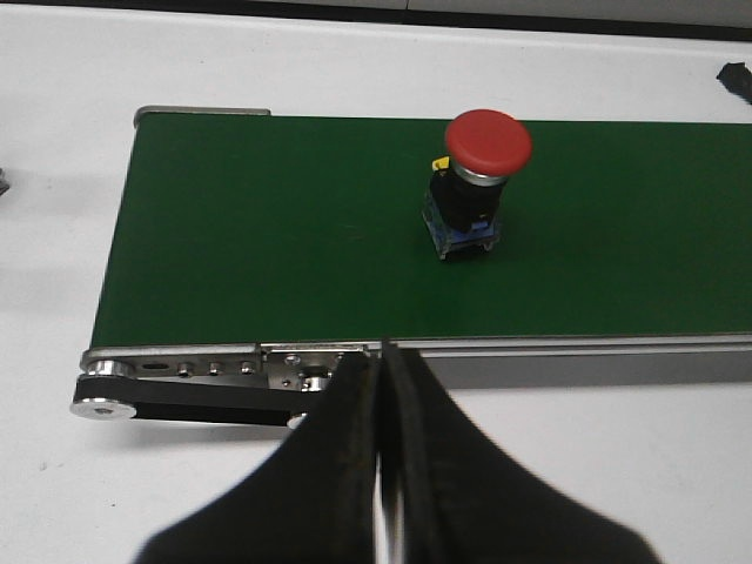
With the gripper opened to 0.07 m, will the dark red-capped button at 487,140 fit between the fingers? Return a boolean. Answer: True
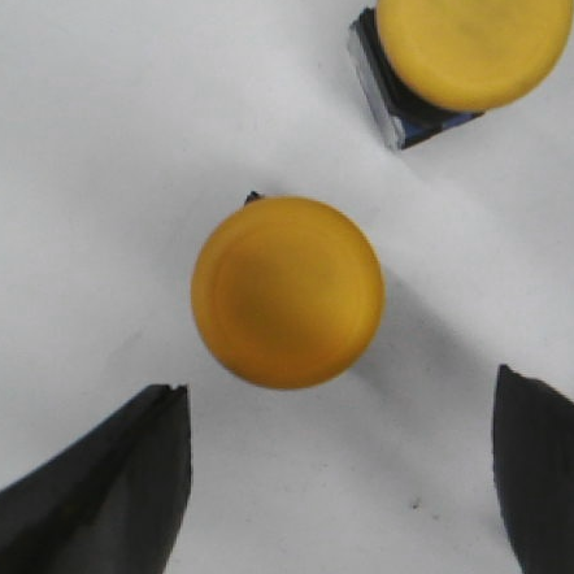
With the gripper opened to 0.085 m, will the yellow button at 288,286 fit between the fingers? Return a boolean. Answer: True
